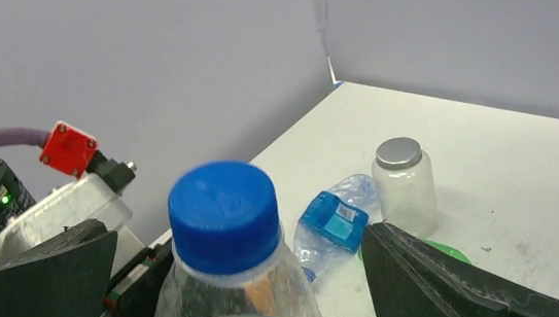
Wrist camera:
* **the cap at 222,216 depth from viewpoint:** 0.112 metres
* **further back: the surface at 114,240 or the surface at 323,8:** the surface at 323,8
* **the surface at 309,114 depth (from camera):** 0.934 metres
